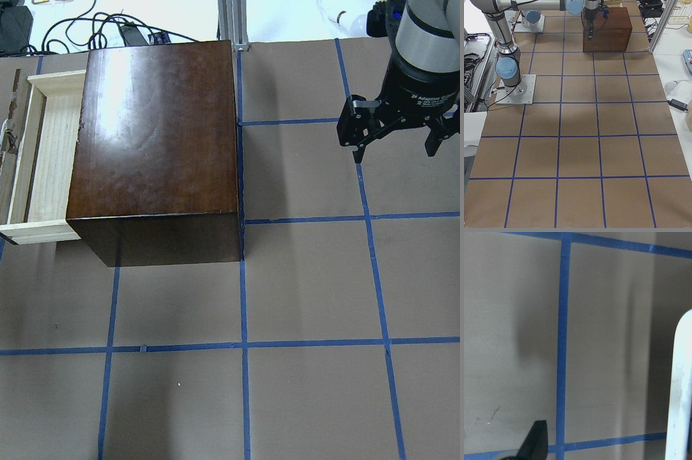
Prompt: The gripper must shift which way to line up with the white bar handle at (682, 385), left or right?
Response: right

Prompt: From the camera's perspective on the wrist, up or down to point at the white bar handle at (682, 385)?
Response: up

